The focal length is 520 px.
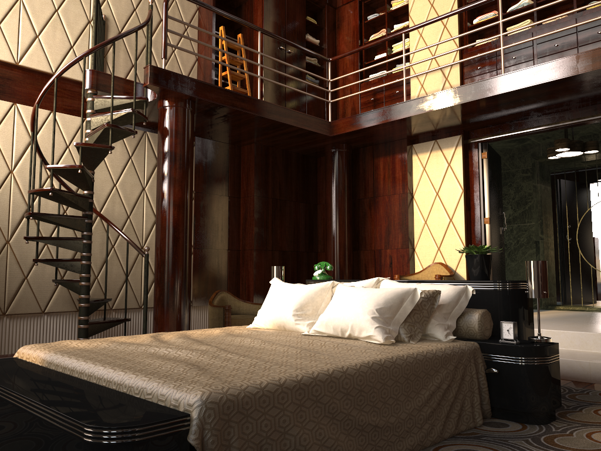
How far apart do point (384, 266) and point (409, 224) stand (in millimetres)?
556

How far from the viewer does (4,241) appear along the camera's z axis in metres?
4.26

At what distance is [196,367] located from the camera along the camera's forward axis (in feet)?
5.66

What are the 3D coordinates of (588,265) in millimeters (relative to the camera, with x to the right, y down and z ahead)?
(3441, 474, 6221)

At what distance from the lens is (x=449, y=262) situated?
540cm

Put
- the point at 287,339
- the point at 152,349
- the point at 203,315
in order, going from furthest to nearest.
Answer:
the point at 203,315, the point at 287,339, the point at 152,349

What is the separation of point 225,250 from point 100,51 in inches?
93.8

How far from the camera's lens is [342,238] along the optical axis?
19.4ft

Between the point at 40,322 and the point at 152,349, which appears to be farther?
the point at 40,322

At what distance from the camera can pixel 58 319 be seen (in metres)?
4.53

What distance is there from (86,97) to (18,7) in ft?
3.22

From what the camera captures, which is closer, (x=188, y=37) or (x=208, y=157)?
(x=188, y=37)

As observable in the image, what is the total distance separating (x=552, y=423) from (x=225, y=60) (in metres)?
4.59

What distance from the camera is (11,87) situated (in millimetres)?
4465

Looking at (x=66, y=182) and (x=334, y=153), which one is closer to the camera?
(x=66, y=182)

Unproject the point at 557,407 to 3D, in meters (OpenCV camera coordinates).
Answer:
(1.21, 0.86, 2.45)

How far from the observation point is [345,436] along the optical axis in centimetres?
174

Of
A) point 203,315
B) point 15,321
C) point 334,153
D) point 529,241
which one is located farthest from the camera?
point 529,241

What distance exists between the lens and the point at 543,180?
21.6 ft

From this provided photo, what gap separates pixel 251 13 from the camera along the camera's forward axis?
6040 millimetres

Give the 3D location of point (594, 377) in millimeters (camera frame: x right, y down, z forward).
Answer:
(1879, 969, 3323)

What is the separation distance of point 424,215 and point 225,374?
4.35 metres

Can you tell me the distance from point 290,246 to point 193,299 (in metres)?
1.36
